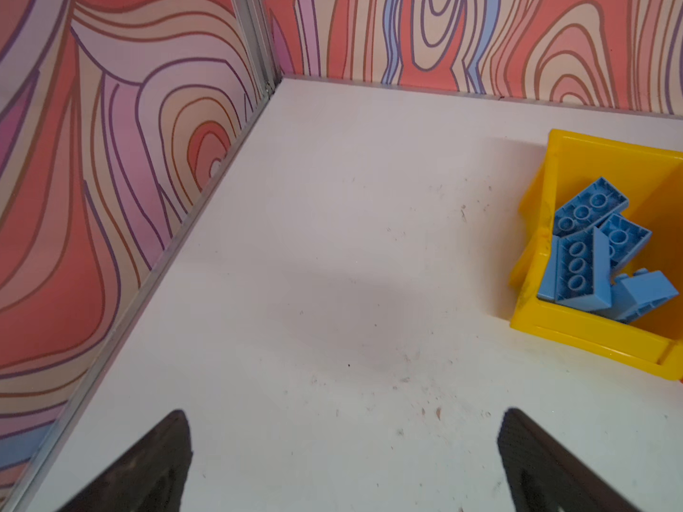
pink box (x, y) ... No pink box in this image.
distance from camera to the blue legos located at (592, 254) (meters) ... 0.268
